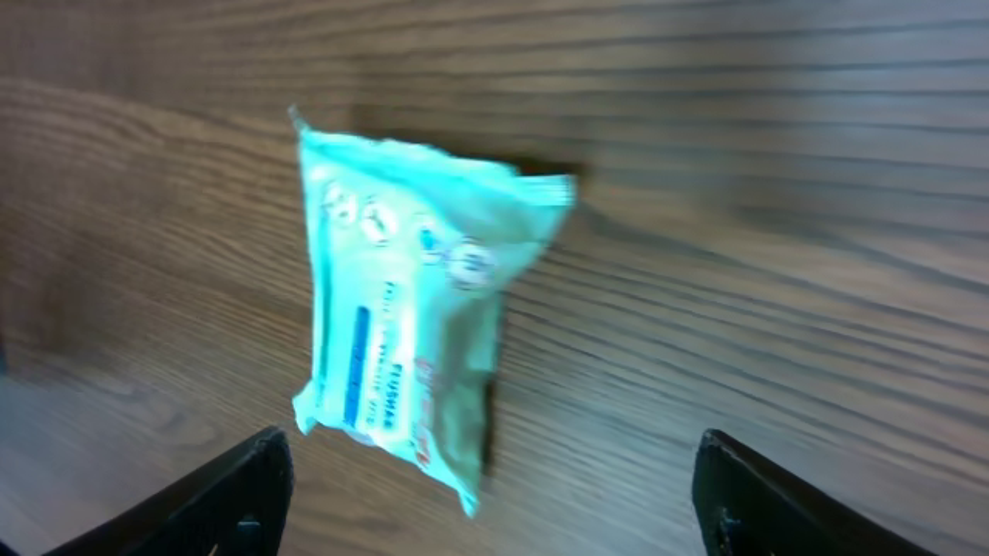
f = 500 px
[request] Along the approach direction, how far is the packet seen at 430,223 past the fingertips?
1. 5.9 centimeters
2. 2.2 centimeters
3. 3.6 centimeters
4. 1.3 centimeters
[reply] 1.
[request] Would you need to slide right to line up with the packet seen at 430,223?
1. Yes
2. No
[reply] 2.
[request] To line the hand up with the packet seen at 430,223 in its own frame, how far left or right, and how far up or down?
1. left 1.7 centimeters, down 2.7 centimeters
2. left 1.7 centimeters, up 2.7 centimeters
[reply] 2.
